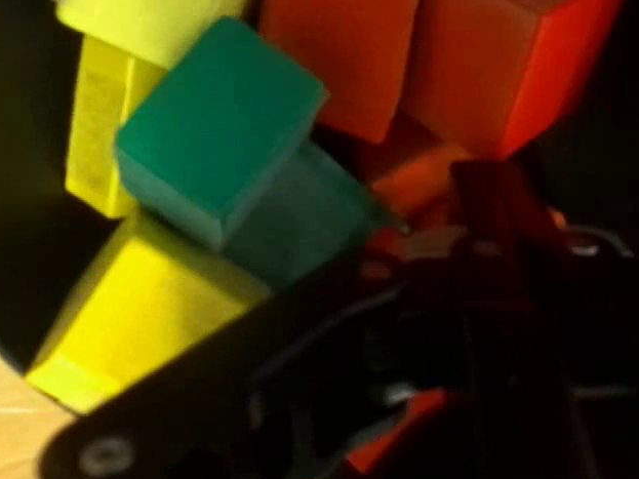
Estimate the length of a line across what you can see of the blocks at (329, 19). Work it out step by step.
Physical size ≈ 3.3 cm
Opposite edges: (259, 5), (412, 36)
Apparent size = √((412 - 259)² + (36 - 5)²) = 156 px
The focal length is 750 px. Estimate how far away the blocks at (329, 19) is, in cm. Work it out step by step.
Depth = focal length × physical size / apparent size = 750 × 3.3 / 156 = 15.9 cm
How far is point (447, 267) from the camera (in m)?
0.124
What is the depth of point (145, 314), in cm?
13.7
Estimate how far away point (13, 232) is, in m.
0.154
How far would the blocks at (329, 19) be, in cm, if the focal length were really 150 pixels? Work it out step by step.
Depth = focal length × physical size / apparent size = 150 × 3.3 / 156 = 3.2 cm
